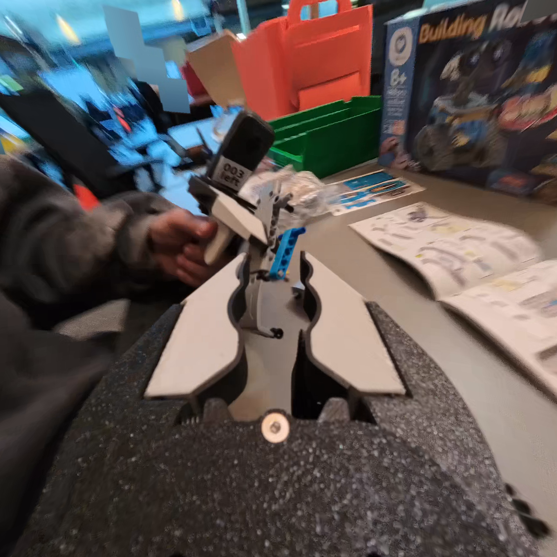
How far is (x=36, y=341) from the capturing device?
24.1 cm

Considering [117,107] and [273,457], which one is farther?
[117,107]

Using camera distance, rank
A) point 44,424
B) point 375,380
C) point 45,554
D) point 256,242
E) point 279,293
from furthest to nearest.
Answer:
point 279,293 > point 44,424 > point 256,242 > point 375,380 > point 45,554

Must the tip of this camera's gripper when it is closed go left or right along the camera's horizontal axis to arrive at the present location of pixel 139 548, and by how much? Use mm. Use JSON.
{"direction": "left", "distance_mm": 21}

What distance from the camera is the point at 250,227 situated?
0.167 m

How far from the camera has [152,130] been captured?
12.633ft

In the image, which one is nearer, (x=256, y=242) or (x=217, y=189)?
(x=256, y=242)

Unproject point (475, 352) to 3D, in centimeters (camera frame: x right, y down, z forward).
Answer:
(16.7, 6.2, 19.9)

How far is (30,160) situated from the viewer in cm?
280.6

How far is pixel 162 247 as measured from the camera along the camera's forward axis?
265 millimetres

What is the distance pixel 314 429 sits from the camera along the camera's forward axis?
0.168 feet

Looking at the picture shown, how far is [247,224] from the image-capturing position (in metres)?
0.169

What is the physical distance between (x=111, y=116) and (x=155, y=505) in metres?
5.608

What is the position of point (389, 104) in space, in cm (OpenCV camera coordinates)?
(21.0, -33.0, 44.2)

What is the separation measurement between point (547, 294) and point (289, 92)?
673 mm

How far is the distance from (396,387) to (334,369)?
0.017 m

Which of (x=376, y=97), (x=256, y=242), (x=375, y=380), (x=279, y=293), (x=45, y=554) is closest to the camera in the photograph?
(x=45, y=554)

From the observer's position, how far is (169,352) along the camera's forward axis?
73 millimetres

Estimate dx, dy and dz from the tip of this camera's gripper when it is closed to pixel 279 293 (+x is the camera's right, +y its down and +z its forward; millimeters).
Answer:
(2, 34, 139)

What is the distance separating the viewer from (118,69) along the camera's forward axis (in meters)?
4.223

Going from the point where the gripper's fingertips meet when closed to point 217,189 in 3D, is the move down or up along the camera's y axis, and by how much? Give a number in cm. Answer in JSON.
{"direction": "up", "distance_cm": 7.4}

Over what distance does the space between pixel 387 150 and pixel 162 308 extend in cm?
53.0

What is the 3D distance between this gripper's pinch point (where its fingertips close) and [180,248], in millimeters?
153

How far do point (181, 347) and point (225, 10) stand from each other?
712.1 cm

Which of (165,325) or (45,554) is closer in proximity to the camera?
(45,554)

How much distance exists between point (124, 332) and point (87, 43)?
664.8 cm

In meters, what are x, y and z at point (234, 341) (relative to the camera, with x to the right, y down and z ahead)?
(-0.015, 0.021, 0.077)
